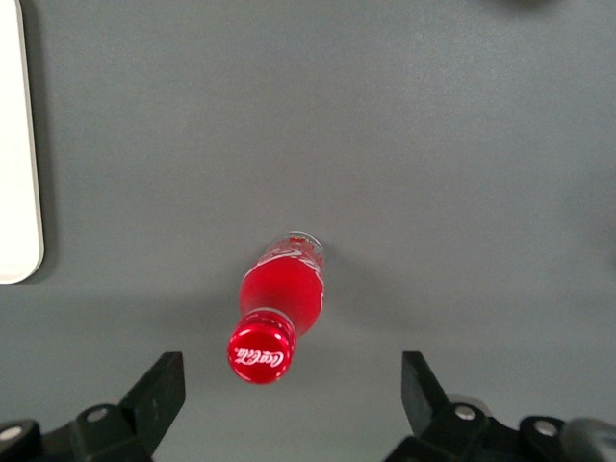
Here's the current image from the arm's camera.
How deep is the bottle relative to the fingertips, in the gripper's pointing direction? Answer in meters. Roughly is fine.
Answer: Approximately 0.04 meters.
